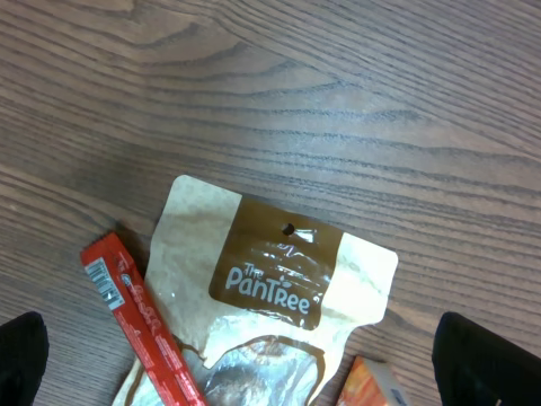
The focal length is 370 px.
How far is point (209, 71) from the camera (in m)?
0.222
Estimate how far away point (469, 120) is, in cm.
22.9
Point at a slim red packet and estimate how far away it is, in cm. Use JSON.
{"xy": [112, 271], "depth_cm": 22.7}
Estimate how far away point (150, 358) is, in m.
0.226
